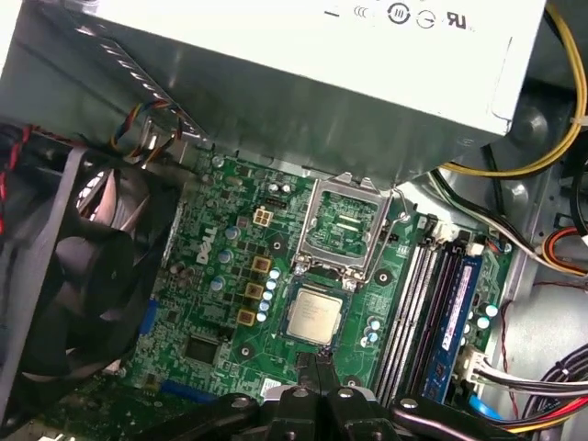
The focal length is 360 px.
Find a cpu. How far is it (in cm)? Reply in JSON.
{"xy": [314, 313], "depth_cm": 24.1}
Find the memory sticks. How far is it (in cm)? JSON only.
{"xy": [455, 302], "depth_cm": 22.7}
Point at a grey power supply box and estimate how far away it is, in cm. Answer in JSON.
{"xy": [303, 73], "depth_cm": 10.8}
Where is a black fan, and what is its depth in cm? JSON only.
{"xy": [83, 266], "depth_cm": 13.5}
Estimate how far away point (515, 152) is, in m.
0.26
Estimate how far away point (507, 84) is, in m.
0.11
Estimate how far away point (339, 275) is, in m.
0.24
